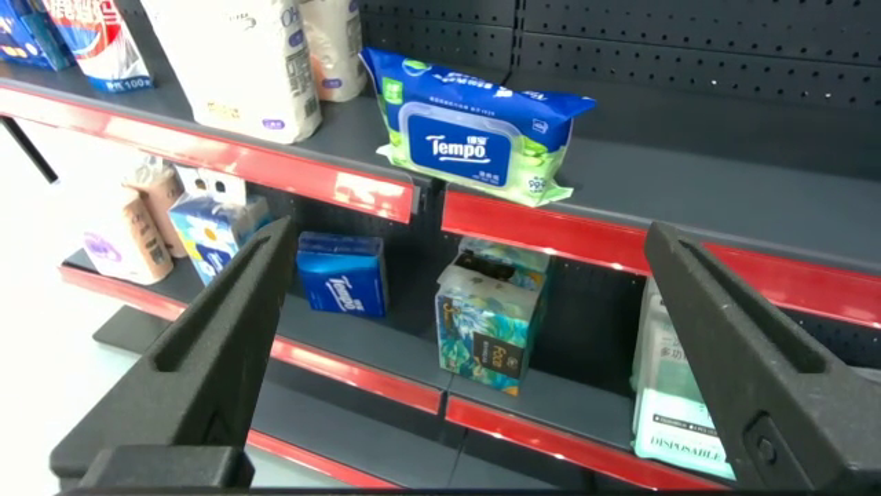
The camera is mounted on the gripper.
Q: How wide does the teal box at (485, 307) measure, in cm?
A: 12.7
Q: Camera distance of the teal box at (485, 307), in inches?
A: 21.7
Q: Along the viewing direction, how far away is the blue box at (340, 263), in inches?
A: 26.2
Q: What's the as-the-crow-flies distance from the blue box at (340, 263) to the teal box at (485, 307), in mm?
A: 238
